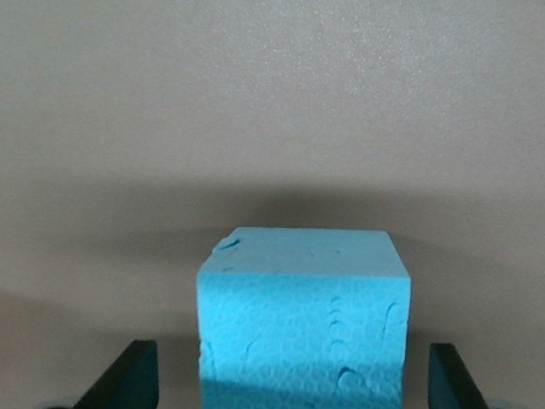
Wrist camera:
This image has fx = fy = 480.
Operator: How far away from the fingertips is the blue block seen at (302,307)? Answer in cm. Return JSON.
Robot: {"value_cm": 4}
